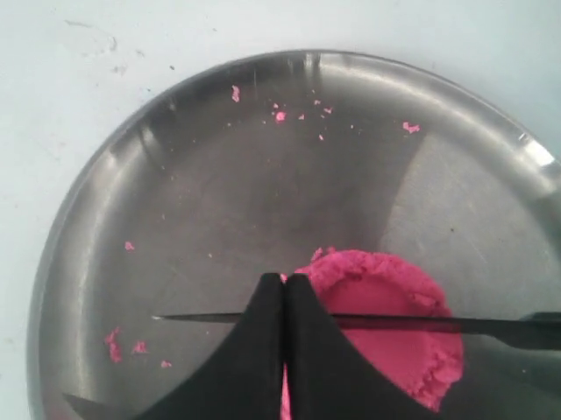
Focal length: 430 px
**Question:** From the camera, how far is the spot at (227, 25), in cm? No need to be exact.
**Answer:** 27 centimetres

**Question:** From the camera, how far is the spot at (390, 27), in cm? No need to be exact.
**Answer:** 29 centimetres

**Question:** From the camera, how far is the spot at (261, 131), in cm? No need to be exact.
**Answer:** 23 centimetres

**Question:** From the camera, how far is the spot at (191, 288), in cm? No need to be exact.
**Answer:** 18 centimetres

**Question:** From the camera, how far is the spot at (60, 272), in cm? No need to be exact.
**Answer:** 17 centimetres

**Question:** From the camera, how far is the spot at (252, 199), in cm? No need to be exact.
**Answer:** 21 centimetres

